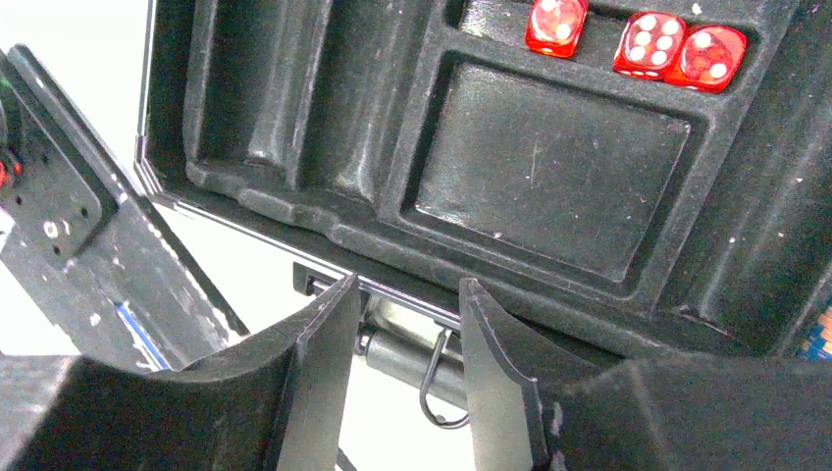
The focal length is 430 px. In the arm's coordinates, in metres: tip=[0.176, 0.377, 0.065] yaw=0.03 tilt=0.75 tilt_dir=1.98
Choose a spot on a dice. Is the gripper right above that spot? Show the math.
Dice: pixel (649, 51)
Spot straight below the gripper: (422, 274)
Error right in the picture ≈ 0.074 m
Error up in the picture ≈ 0.080 m
Picture right, in the arm's axes = (cos(yaw), sin(yaw)) = (cos(0.03), sin(0.03)) = (1.000, 0.030)
Picture up, in the arm's axes = (-sin(yaw), cos(yaw)) = (-0.030, 1.000)
Move = error right × picture right + error up × picture up = 0.074 × (1.000, 0.030) + 0.080 × (-0.030, 1.000) = (0.072, 0.082) m
Target = tip + move = (0.176, 0.377) + (0.072, 0.082) = (0.248, 0.459) m
Length of the move = √(0.072² + 0.082²) = 0.109 m
Lined up (within 0.02 m)? 0.109 ≥ 0.02, so no
